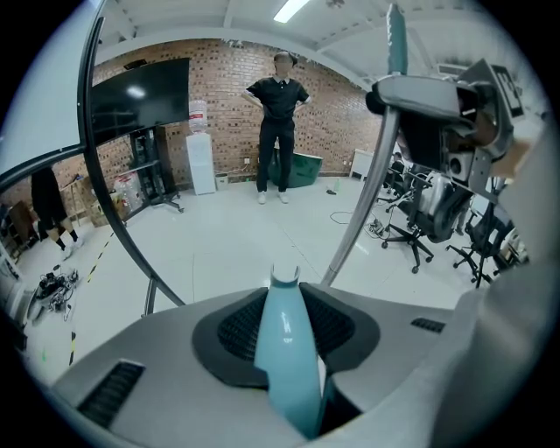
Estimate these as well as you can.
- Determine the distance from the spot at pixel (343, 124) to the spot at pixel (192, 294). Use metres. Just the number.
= 3.46
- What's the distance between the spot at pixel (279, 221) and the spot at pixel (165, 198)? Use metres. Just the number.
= 1.36
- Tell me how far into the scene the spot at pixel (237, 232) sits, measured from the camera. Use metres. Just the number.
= 1.07
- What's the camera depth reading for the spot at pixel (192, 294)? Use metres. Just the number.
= 0.61
